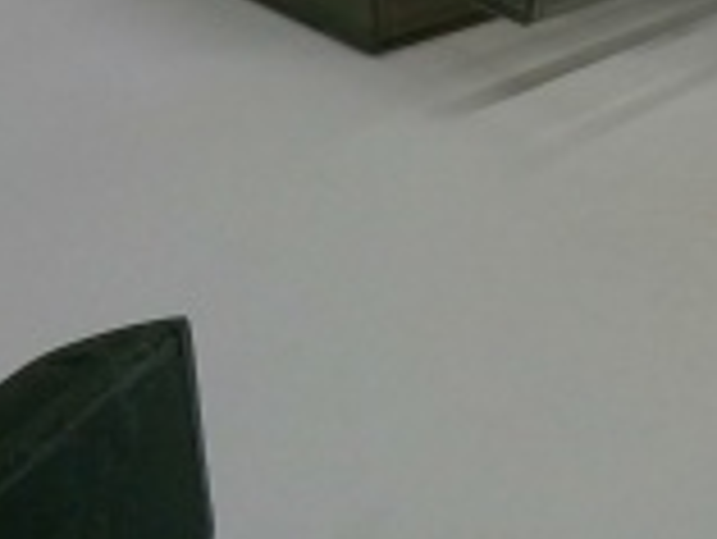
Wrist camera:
| the point at 618,79 depth estimate (centimetres) | 37.7 |
| estimated 3D distance, the point at 618,79 to the point at 637,143 (centimetres) | 5.5 |
| the point at 294,372 distance from the point at 678,98 (centimetres) | 20.4 |
